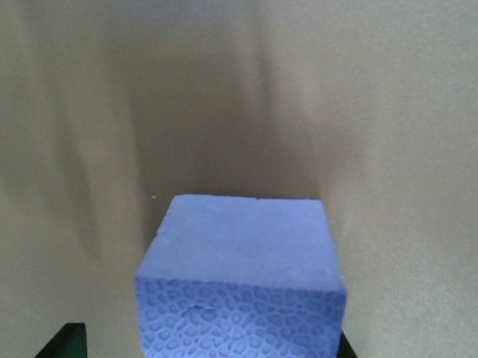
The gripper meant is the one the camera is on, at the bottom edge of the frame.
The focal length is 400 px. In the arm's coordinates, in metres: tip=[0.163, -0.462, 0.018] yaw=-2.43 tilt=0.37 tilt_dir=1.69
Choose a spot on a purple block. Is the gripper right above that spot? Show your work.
Purple block: at (243, 283)
Going straight down, the gripper lands at: (204, 346)
Gap right in the image ~ 0.023 m
Gap up in the image ~ 0.056 m
Image right, in the arm's axes = (cos(yaw), sin(yaw)) = (cos(-2.43), sin(-2.43)) = (-0.757, -0.653)
Image up, in the arm's axes = (-sin(yaw), cos(yaw)) = (0.653, -0.757)
Move = gap right * image right + gap up * image up = 0.023 * (-0.757, -0.653) + 0.056 * (0.653, -0.757) = (0.019, -0.057) m
Target = tip + move = (0.163, -0.462) + (0.019, -0.057) = (0.182, -0.519) m
Length of the move = sqrt(0.019**2 + (-0.057)**2) = 0.060 m
Lined up (within 0.02 m)? 0.060 >= 0.02, so no
